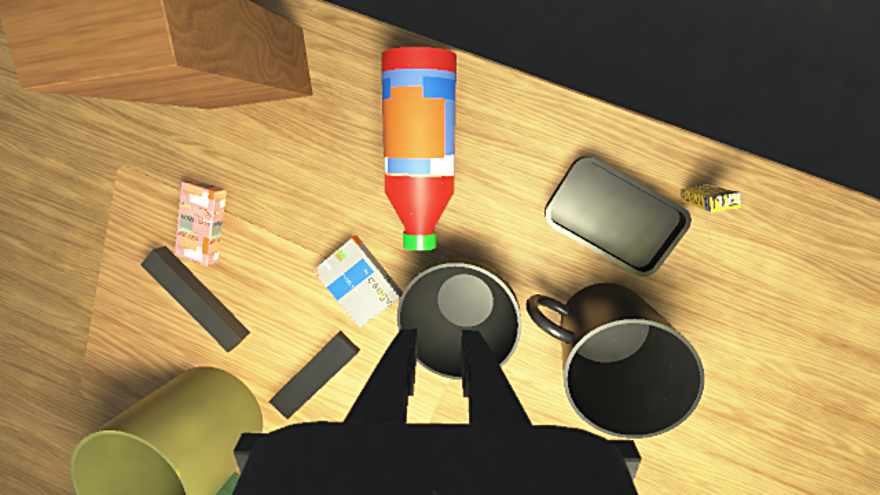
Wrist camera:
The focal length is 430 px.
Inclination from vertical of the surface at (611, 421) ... 3 degrees
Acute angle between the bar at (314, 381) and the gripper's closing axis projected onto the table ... 47 degrees
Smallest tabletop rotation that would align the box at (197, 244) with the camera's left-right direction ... 75 degrees
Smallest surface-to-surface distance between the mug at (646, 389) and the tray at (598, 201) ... 1.6 cm
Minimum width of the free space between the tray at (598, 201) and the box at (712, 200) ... 0.4 cm
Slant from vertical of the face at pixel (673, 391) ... 4 degrees
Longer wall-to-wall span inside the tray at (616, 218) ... 10.0 cm
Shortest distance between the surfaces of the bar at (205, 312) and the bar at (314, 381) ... 6.8 cm
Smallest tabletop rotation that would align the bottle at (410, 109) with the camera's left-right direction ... 90 degrees
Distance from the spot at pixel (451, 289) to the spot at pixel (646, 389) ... 18.9 cm
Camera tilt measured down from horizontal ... 73 degrees
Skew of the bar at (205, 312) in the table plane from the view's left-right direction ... 46 degrees
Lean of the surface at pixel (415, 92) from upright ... 82 degrees
